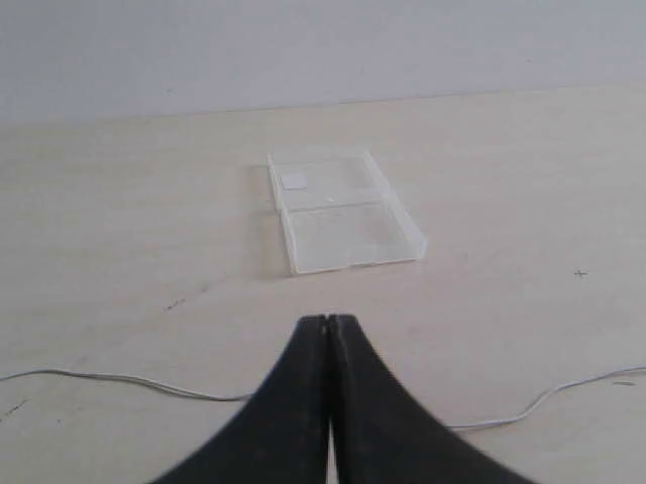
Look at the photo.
how far forward must the claw go to be level with the translucent plastic tub at [344, 219] About 13.0 inches
Estimate how far the translucent plastic tub at [344, 219] sits to the left or right of the gripper tips. Right by 0.8 inches
